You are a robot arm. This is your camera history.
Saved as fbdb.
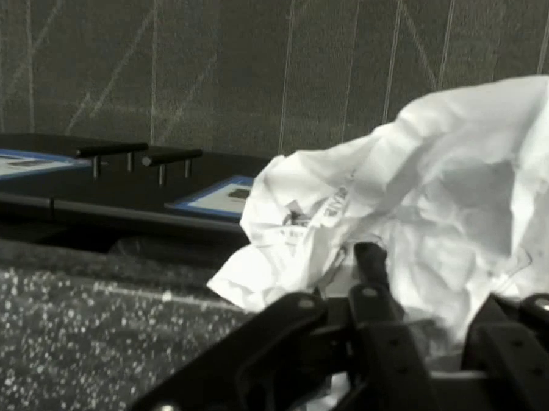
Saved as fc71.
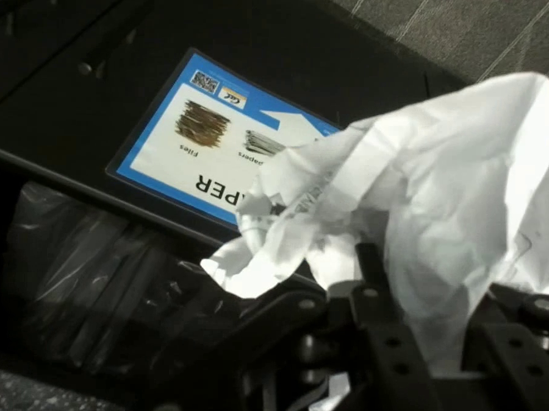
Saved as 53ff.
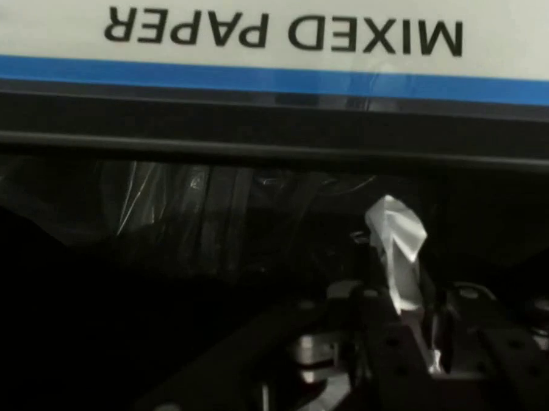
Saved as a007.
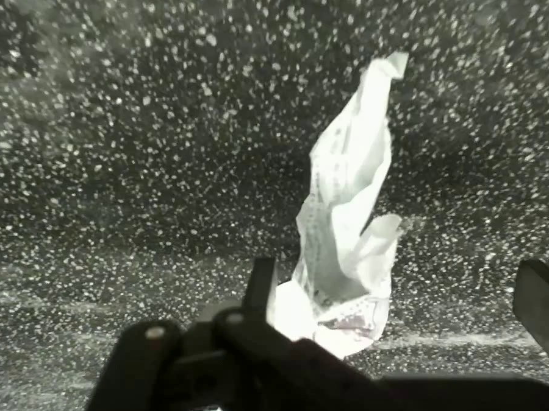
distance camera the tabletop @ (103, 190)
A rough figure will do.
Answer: 0.22 meters, roughly.
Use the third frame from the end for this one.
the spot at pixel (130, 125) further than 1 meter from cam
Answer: no
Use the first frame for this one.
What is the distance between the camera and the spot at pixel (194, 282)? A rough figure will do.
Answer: Depth: 0.20 meters.
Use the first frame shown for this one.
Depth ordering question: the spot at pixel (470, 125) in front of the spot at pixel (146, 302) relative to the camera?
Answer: yes
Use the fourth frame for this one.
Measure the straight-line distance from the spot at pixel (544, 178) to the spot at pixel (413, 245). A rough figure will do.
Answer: Looks like 0.07 meters.
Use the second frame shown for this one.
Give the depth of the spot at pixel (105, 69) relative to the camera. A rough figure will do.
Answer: The depth is 0.44 meters.
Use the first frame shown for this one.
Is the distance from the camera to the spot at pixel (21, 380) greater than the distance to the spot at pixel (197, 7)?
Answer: no
